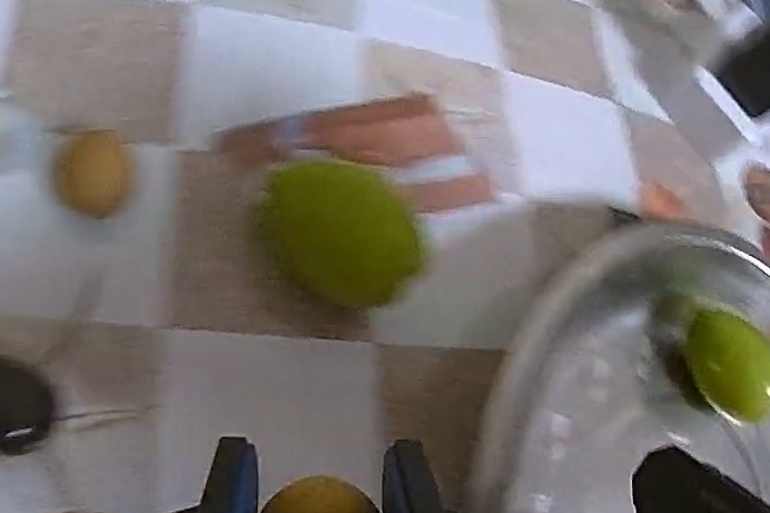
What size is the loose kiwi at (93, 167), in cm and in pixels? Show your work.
Actual span ≈ 2.6 cm
Edge pixels: (93, 129), (93, 218)
Span in pixels = 218 - 129 = 89 px
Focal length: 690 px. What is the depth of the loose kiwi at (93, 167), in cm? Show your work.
Depth = focal length * actual span / span in pixels = 690 * 2.6 / 89 = 20.2 cm
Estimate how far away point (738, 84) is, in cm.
27.8
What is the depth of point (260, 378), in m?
0.205
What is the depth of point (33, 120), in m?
0.209
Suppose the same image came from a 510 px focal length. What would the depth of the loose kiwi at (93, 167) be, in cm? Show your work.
Depth = focal length * actual span / span in pixels = 510 * 2.6 / 89 = 14.9 cm
